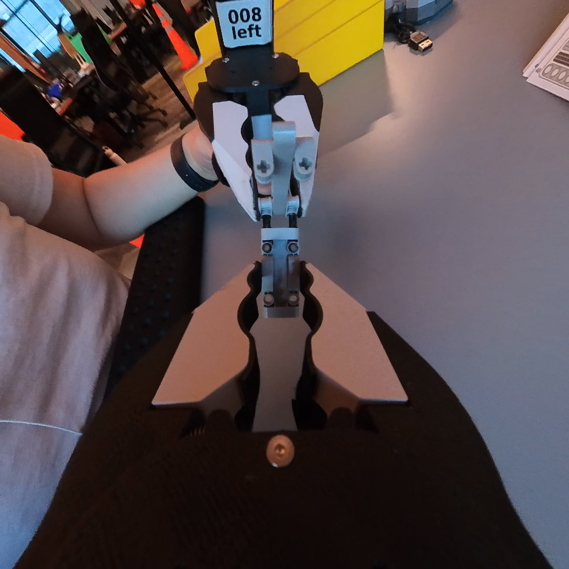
Relative to the camera, the spot at (502, 26) sits at a depth of 26.1 centimetres.
The vector from the spot at (184, 72) to the spot at (86, 320) has a length of 485.6 centimetres.
A straight line from the spot at (502, 26) to the spot at (42, 122) would be 266.0 centimetres long.
The spot at (107, 113) and the spot at (469, 108) sit about 390.7 centimetres from each other.
Relative to the camera, the spot at (469, 108) sits at a depth of 22.8 centimetres.
The spot at (107, 113) appears at a camera distance of 281.9 centimetres.
Taking the spot at (86, 320) as the reference, the spot at (42, 122) is farther away by 150.9 centimetres.
